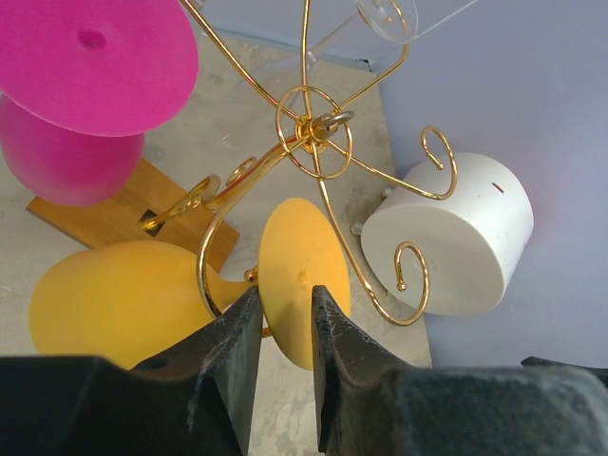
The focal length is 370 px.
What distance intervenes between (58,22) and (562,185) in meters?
0.702

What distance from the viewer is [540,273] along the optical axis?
2.147 feet

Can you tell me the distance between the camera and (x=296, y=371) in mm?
571

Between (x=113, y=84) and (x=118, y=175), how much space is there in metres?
0.117

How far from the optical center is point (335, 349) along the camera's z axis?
0.273 feet

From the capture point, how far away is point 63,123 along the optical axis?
0.414 ft

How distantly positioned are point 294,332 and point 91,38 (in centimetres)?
13.7

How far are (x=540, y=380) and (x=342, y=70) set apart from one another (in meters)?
0.788

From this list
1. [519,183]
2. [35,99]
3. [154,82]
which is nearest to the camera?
[35,99]

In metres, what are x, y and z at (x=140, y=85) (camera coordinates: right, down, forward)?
(-0.065, -0.056, 0.141)

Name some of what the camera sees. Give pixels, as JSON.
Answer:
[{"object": "pink wine glass", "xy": [85, 57]}]

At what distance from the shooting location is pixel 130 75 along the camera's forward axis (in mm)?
139

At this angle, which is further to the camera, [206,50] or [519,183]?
[519,183]

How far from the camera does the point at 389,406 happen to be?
0.033 meters

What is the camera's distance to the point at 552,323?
650 millimetres

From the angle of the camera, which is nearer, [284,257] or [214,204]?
[284,257]

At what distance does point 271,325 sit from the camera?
5.65 inches

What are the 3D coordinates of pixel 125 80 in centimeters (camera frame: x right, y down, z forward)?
(-6.9, -5.7, 13.8)
